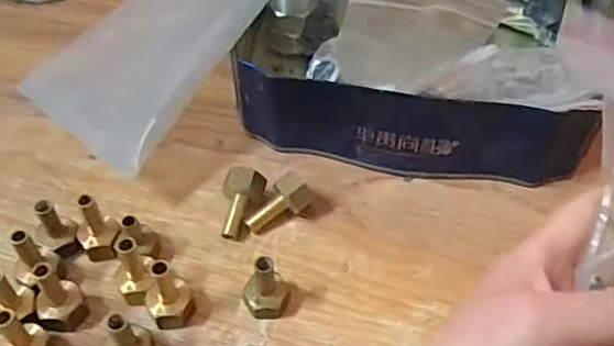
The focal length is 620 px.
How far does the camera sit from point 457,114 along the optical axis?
1.207 ft

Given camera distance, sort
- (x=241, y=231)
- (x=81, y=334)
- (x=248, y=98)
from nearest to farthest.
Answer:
1. (x=81, y=334)
2. (x=241, y=231)
3. (x=248, y=98)

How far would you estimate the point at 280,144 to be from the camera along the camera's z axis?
16.18 inches

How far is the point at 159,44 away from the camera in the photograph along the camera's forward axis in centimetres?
44.4

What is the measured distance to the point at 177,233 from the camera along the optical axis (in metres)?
0.37

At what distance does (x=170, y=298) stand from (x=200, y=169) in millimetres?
107

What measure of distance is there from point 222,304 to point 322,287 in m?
0.06

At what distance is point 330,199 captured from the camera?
1.262 ft

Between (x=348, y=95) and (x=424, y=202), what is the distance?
8.2 cm

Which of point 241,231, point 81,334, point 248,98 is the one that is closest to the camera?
point 81,334

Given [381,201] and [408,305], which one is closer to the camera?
[408,305]

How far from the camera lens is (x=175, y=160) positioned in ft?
1.33

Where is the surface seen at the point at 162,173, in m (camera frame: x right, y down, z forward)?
(-0.094, 0.000, 0.400)

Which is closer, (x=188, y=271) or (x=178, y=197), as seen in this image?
(x=188, y=271)

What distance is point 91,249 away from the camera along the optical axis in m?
0.36

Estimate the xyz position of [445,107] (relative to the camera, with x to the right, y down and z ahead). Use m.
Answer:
(0.082, -0.039, 0.366)

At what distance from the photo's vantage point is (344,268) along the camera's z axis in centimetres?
35.2

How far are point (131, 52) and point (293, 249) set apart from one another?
197 millimetres

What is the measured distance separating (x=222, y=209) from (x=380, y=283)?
0.351 ft

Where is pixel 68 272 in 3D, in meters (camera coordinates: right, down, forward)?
(-0.134, 0.057, 0.348)

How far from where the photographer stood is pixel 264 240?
0.37 metres

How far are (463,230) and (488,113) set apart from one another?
0.234 ft

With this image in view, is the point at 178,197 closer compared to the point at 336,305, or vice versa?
the point at 336,305
